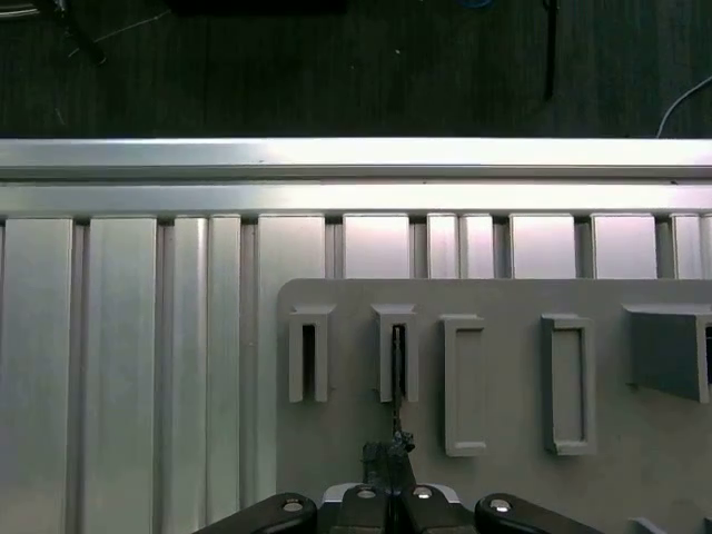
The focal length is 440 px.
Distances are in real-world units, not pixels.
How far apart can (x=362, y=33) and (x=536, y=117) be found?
468mm

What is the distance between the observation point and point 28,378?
201mm

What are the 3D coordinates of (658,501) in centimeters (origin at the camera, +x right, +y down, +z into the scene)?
(13.7, 10.3, 19.6)

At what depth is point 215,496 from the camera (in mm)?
200

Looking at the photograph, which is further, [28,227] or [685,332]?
[28,227]

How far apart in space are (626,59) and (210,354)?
1.283 m

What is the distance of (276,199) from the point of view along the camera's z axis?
207 mm

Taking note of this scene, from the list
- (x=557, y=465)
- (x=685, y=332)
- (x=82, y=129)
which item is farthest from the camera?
(x=82, y=129)

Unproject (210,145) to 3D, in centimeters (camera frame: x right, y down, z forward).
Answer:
(-6.8, -6.0, 20.7)

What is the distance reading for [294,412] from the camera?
19.7 cm

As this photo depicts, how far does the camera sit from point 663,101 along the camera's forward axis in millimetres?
1074

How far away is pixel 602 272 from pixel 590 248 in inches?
0.49

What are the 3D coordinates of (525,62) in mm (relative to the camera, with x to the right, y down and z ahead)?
(419, -514, 1069)

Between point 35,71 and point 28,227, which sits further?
point 35,71

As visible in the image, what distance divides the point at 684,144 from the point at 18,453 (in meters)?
0.347

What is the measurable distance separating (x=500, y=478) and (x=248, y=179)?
180 millimetres

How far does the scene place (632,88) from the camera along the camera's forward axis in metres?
1.075

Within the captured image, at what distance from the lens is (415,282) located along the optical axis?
7.85 inches

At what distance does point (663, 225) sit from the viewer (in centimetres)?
21.4

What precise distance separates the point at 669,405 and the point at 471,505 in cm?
10.1

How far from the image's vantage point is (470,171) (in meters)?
0.211

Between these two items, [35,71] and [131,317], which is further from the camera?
[35,71]

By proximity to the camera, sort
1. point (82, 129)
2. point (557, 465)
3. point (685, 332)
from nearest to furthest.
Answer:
1. point (685, 332)
2. point (557, 465)
3. point (82, 129)
